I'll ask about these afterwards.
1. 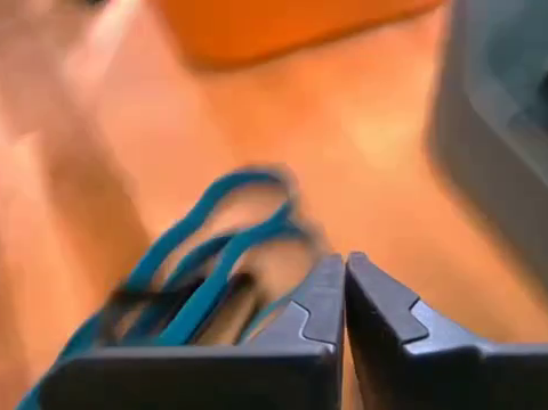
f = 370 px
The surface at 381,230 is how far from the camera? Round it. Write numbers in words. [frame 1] Twenty centimetres
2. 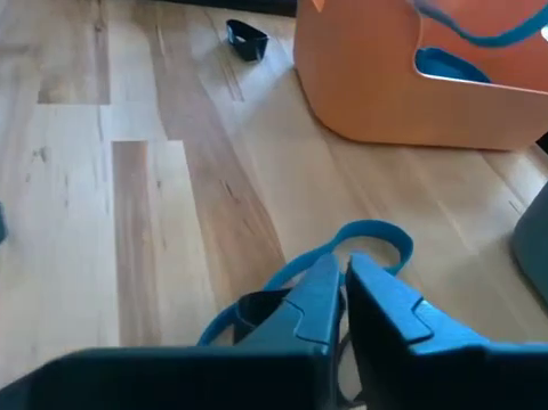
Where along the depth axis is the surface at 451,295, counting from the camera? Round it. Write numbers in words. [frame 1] Eighteen centimetres
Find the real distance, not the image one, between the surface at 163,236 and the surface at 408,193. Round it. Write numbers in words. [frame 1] Fourteen centimetres
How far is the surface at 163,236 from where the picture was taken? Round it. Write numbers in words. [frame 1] Twenty centimetres
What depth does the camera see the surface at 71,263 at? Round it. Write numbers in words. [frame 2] Nineteen centimetres
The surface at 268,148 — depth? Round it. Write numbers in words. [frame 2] Twenty-eight centimetres
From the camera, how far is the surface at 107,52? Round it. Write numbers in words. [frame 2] Thirty-two centimetres
